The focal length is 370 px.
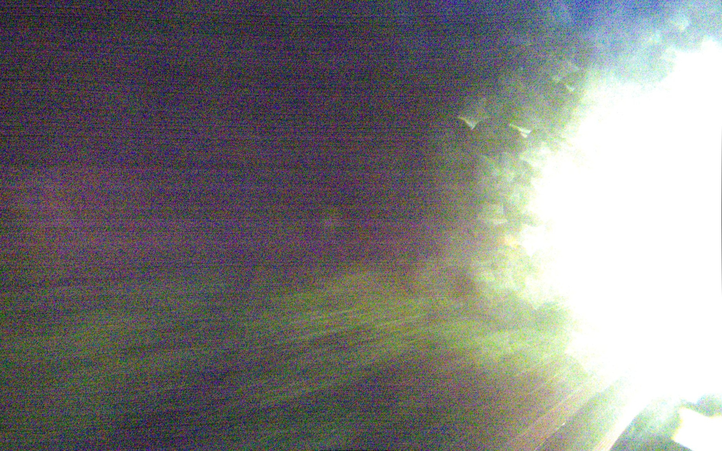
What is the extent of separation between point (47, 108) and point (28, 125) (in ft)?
1.55

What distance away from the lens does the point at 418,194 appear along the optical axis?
742 centimetres

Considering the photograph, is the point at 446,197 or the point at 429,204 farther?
the point at 446,197

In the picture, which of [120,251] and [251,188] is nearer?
[120,251]

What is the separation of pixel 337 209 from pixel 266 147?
170 centimetres

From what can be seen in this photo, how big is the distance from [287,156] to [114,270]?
12.0ft

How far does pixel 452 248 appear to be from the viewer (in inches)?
269

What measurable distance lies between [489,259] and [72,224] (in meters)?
6.60

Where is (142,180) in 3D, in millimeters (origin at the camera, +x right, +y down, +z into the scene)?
(-2294, -416, 4012)

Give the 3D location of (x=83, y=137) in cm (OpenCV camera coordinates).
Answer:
(-309, -91, 424)

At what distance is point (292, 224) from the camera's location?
4.98 meters

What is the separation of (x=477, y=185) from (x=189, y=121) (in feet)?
21.9

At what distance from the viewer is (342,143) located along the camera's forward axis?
7.85 meters

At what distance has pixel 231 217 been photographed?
14.6 ft

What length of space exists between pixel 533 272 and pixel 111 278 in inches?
290

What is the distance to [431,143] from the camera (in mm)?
9617

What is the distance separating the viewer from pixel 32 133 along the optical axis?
12.8 ft

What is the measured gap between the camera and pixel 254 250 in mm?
4387

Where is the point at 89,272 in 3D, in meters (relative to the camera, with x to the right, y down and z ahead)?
(-2.26, 0.42, 3.16)

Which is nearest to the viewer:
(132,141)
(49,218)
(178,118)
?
(49,218)

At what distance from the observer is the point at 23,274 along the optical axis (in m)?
2.86

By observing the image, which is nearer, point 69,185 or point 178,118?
point 69,185

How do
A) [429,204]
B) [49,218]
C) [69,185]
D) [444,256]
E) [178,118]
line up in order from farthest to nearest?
[429,204] → [444,256] → [178,118] → [69,185] → [49,218]
